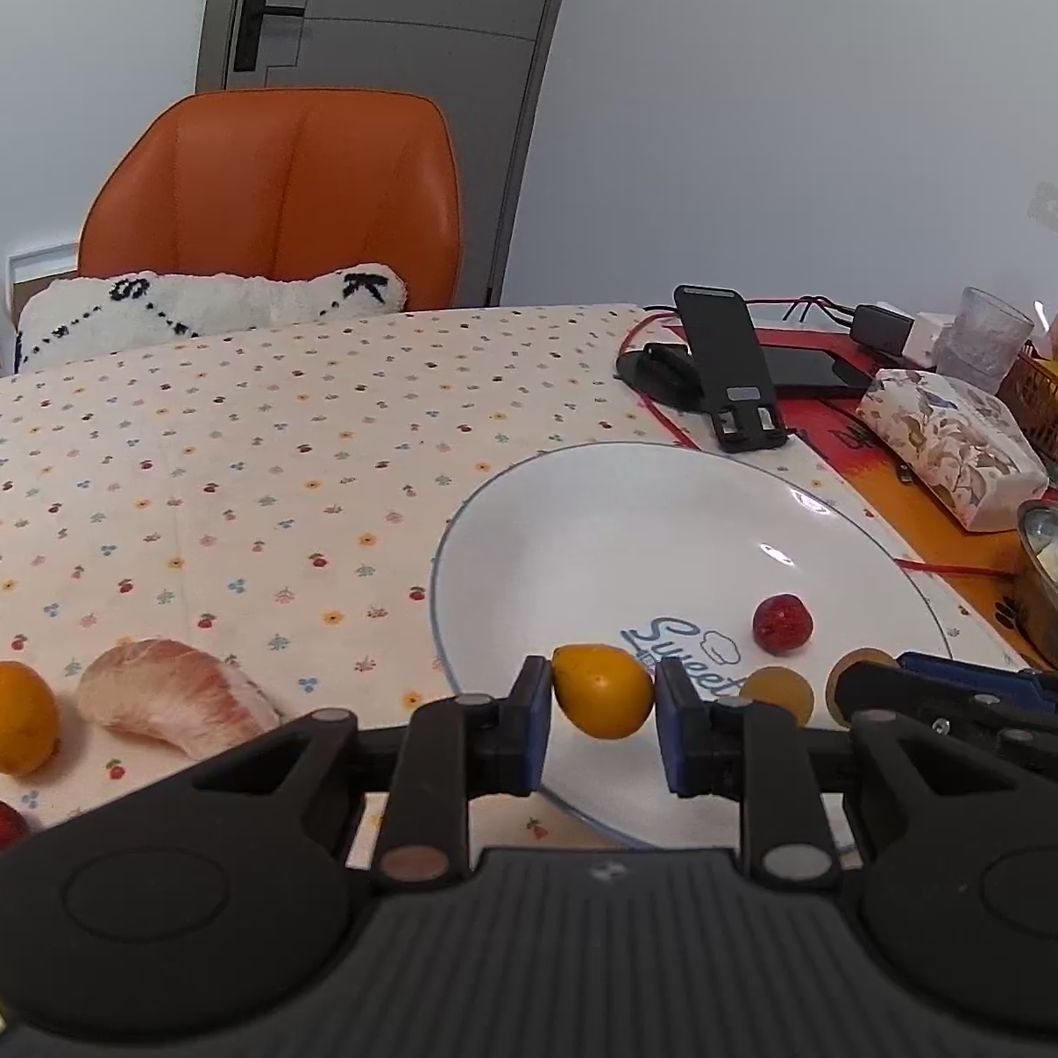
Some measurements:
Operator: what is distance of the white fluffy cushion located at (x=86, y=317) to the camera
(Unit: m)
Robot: I'd estimate 0.496 metres.
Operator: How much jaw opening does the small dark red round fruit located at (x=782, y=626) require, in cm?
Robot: Just about 2.5 centimetres.
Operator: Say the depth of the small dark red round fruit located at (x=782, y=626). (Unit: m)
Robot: It's roughly 0.258 metres from the lens.
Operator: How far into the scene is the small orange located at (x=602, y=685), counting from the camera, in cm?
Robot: Depth: 14.7 centimetres.
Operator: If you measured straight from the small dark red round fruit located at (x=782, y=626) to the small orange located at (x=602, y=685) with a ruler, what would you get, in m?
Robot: Close to 0.133 metres.
